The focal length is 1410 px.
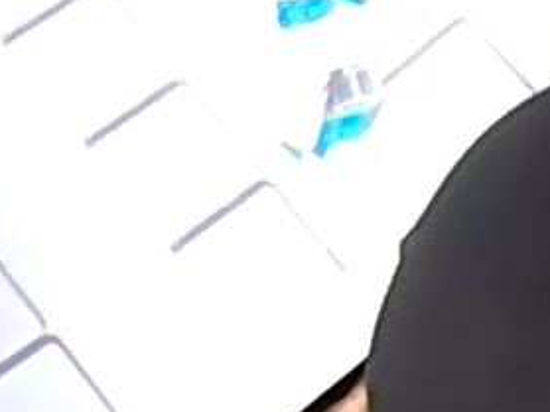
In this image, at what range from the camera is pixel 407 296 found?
0.30 m

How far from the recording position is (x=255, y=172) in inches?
15.55

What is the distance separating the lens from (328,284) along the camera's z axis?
39.0 centimetres

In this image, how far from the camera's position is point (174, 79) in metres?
0.40

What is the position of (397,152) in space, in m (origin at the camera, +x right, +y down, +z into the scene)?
(0.034, -0.015, 0.394)

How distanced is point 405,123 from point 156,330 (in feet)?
0.29

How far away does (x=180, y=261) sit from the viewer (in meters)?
0.39

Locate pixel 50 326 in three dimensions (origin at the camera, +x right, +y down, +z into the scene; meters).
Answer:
(-0.058, 0.031, 0.375)

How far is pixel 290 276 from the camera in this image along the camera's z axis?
390mm

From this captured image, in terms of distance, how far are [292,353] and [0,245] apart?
8.3 centimetres

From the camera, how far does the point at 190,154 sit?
0.40 metres

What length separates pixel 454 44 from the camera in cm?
39.3

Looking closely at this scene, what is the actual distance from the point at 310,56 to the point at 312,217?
0.151 ft

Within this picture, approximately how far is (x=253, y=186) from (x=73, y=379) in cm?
7.2

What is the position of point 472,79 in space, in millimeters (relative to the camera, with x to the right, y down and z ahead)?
(55, -35, 392)

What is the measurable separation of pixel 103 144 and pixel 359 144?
0.233 feet

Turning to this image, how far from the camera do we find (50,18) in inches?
15.91
